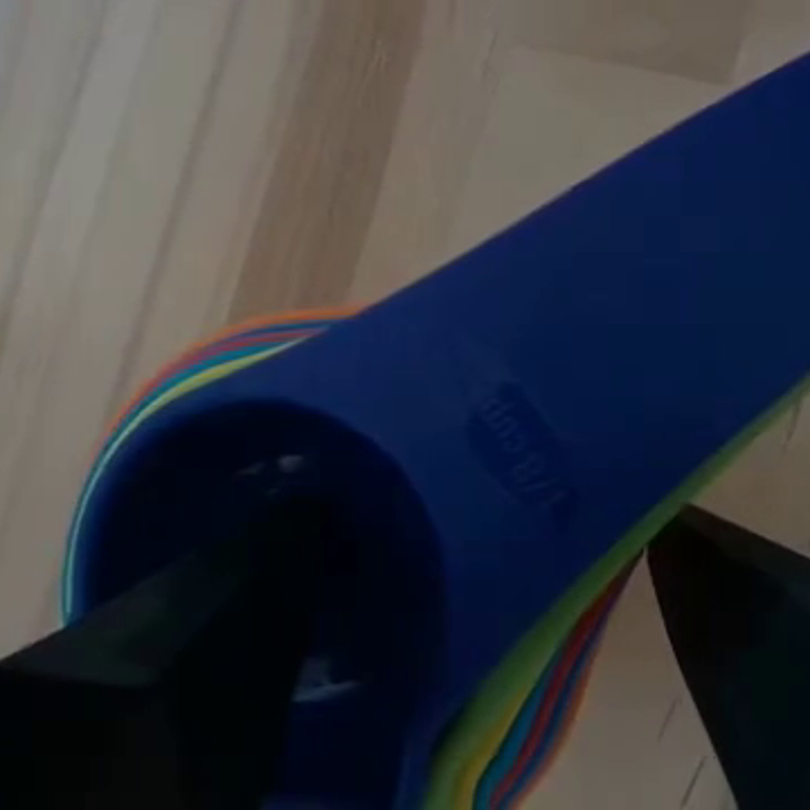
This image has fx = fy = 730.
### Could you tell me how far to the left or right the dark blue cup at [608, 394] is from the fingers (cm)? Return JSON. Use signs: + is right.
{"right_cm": 0.9}

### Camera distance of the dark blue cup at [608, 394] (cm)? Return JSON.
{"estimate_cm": 7.8}

